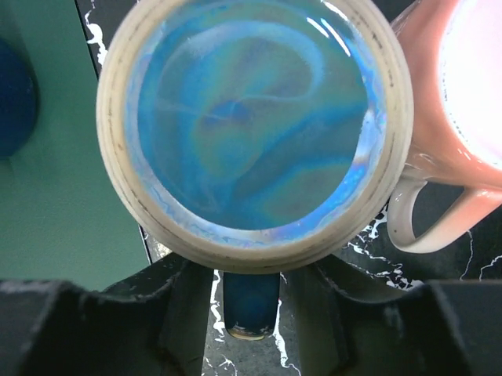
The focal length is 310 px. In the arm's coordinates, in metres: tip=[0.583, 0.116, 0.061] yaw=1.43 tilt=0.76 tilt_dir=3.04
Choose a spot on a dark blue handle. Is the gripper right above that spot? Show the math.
Dark blue handle: at (249, 294)
Where the gripper would land: (250, 231)
Gap right in the image ≈ 0.003 m
Gap up in the image ≈ -0.008 m
Image right, in the arm's axes = (cos(yaw), sin(yaw)) = (cos(1.43), sin(1.43)) = (0.140, 0.990)
Image up, in the arm's axes = (-sin(yaw), cos(yaw)) = (-0.990, 0.140)
Move = gap right × image right + gap up × image up = 0.003 × (0.140, 0.990) + (-0.008) × (-0.990, 0.140) = (0.008, 0.002) m
Goal = tip + move = (0.583, 0.116) + (0.008, 0.002) = (0.591, 0.118) m
Length of the move = √(0.008² + 0.002²) = 0.008 m
Lined up (within 0.02 m)? 0.008 < 0.02, so yes
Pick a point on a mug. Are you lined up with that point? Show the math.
Mug: at (255, 117)
Where the gripper would land: (250, 231)
Gap right in the image ≈ 0.006 m
Gap up in the image ≈ 0.046 m
Image right, in the arm's axes = (cos(yaw), sin(yaw)) = (cos(1.43), sin(1.43)) = (0.140, 0.990)
Image up, in the arm's axes = (-sin(yaw), cos(yaw)) = (-0.990, 0.140)
Move = gap right × image right + gap up × image up = 0.006 × (0.140, 0.990) + 0.046 × (-0.990, 0.140) = (-0.045, 0.012) m
Goal = tip + move = (0.583, 0.116) + (-0.045, 0.012) = (0.538, 0.128) m
Length of the move = √((-0.045)² + 0.012²) = 0.047 m
Lined up (within 0.02 m)? 0.047 ≥ 0.02, so no
